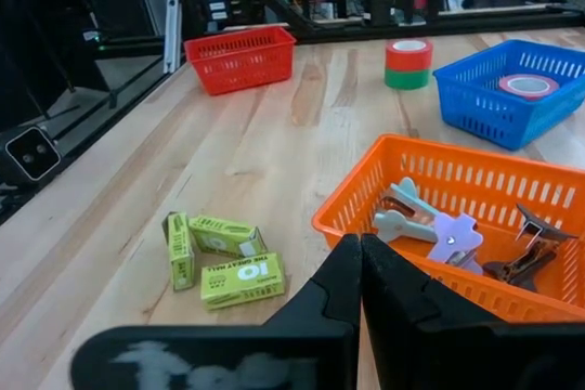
### Is it accurate to tell a viewer of this photo that the red tape roll located at (407, 52) sits on the right side of the pink tape roll located at (533, 87)?
no

### Would taping a card over the right half of the image leave the blue basket located at (509, 119) mostly uncovered?
no

### In the sentence 'the red tape roll located at (407, 52) is ___ than the blue basket located at (509, 119)', which word makes the sentence true, bigger or smaller?
smaller

### On a crowded shelf, which would be easier to squeeze into a gap, the red tape roll located at (407, 52) or the blue basket located at (509, 119)?
the red tape roll

### Rotating the image by a full turn, which half holds the pink tape roll located at (533, 87), left or right?
right

### With the camera held level facing north, which way from centre lies the blue basket located at (509, 119), west or east?
east

